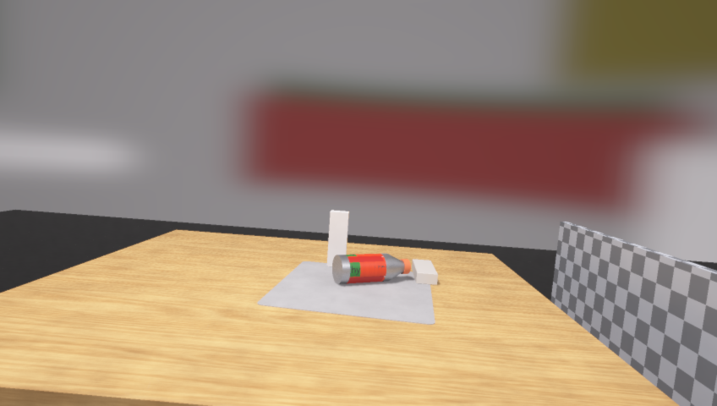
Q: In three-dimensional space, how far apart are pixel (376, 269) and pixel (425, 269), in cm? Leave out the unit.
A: 12.2
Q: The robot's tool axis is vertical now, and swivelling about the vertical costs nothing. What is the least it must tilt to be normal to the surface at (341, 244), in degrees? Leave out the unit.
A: 89
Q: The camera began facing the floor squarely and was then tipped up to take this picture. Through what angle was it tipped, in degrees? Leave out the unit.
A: 84
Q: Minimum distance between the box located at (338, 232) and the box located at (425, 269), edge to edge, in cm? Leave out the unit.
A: 14.6
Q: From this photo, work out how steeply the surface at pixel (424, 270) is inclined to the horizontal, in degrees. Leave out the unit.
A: 2
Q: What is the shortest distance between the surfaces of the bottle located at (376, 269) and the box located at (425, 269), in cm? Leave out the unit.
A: 1.2
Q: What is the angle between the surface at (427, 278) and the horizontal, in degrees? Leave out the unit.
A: 90
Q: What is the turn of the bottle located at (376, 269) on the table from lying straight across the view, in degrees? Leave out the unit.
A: 24
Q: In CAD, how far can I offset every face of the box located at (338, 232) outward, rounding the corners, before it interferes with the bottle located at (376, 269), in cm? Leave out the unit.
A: 7.8
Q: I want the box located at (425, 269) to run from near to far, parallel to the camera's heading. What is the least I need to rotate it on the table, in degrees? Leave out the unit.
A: 2
